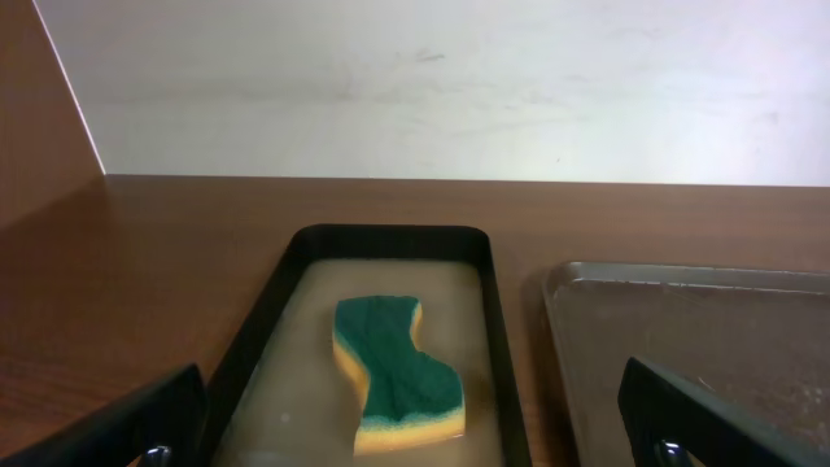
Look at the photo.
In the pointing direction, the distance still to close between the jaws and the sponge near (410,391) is 11.7 cm.
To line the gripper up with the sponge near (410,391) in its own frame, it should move 0.3 cm left and 12.6 cm down.
